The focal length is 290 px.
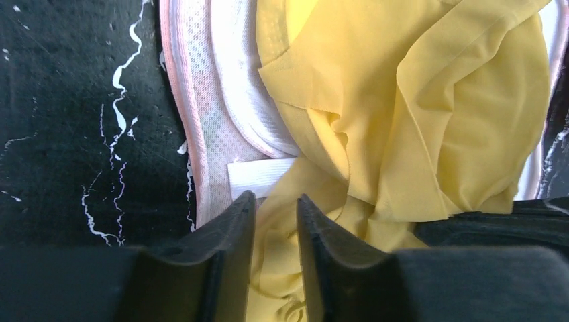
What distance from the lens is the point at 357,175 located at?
14.7 cm

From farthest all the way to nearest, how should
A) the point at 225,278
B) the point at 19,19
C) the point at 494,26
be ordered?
the point at 494,26 > the point at 19,19 > the point at 225,278

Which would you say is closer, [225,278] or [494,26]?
[225,278]

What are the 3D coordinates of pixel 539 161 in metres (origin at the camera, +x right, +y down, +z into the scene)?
(0.284, -0.003, 0.313)

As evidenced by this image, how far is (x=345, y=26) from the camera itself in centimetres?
14.6

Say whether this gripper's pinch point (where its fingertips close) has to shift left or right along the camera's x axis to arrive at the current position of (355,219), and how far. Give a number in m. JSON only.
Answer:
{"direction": "right", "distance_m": 0.044}

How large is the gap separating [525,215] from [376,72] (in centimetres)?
9.3

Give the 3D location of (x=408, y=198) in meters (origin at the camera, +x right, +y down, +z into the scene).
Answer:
(0.061, 0.016, 0.136)

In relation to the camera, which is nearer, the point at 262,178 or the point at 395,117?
the point at 395,117

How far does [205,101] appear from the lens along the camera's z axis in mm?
141

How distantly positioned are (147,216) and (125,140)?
4.3cm

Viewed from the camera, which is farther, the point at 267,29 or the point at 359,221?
the point at 359,221

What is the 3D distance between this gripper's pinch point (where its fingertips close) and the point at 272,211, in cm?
1.9

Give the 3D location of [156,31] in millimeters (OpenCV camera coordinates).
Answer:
(-59, -64, 138)

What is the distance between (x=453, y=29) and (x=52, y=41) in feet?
0.615

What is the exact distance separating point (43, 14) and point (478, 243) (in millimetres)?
209

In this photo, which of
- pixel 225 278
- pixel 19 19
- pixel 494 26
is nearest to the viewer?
pixel 225 278

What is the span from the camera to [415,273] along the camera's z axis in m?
0.032

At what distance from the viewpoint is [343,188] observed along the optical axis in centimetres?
16.0

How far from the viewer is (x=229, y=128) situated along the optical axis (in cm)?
15.3

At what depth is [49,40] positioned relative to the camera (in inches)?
4.84

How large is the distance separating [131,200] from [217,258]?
0.106 m

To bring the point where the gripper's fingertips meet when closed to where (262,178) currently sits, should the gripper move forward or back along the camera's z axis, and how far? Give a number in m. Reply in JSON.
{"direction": "forward", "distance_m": 0.019}

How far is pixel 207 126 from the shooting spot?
0.148 m

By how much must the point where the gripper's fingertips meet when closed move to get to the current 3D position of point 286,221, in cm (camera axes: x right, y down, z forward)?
(0.6, 1.5, 1.3)

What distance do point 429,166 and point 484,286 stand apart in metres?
0.114

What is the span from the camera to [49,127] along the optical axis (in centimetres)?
13.0
